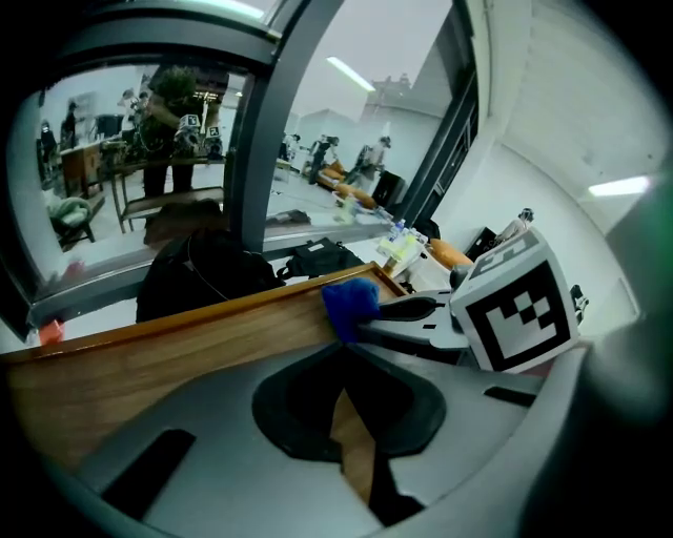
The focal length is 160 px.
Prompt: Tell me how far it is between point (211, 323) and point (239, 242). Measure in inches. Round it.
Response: Roughly 14 inches.

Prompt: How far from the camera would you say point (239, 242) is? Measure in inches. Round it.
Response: Its depth is about 17 inches.

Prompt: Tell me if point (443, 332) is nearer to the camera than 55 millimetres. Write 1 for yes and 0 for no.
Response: 0

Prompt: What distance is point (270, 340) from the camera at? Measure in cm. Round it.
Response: Roughly 14 centimetres from the viewpoint.

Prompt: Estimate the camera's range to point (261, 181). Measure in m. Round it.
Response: Estimated at 0.36 metres.

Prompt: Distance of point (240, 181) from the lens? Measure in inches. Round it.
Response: Depth: 14 inches.

